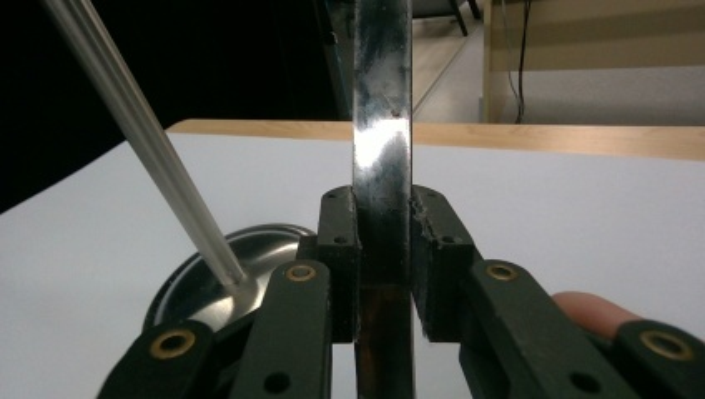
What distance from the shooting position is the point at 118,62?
17.5 cm

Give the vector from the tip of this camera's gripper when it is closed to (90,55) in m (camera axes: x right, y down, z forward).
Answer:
(-0.130, -0.073, 0.054)

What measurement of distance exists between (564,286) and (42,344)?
14.54 inches

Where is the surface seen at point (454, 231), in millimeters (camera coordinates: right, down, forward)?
(23, 7, 79)

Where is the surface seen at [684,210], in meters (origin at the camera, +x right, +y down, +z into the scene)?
(0.223, 0.008, 0.241)

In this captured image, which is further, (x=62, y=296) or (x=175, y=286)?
(x=62, y=296)

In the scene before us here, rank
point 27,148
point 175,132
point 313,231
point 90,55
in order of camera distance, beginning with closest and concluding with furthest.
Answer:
point 90,55
point 313,231
point 175,132
point 27,148

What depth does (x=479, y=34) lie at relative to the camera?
2.908 meters

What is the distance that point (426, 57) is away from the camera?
273.8cm

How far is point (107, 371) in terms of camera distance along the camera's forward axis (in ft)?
0.784

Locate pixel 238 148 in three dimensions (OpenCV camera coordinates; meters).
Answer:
(-0.148, -0.066, 0.472)

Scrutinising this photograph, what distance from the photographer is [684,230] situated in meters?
0.229

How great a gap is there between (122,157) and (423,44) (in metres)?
2.925

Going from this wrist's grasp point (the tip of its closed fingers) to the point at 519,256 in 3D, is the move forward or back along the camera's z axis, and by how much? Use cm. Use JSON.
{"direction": "forward", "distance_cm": 12.9}

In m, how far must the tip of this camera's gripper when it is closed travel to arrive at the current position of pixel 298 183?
0.273

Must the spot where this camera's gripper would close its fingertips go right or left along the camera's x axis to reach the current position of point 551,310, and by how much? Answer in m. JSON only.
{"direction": "right", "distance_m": 0.025}

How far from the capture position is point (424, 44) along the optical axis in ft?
9.873

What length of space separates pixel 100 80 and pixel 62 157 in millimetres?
1177

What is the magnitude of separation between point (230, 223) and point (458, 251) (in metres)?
0.303

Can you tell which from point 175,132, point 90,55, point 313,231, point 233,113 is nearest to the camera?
point 90,55

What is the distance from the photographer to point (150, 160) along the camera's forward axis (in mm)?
198

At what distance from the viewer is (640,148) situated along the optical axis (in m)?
0.332

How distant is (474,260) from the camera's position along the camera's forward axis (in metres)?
0.077

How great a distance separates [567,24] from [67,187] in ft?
4.646

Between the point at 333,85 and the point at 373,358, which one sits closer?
the point at 373,358

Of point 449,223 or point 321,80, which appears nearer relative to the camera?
point 449,223

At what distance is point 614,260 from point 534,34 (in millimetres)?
1278
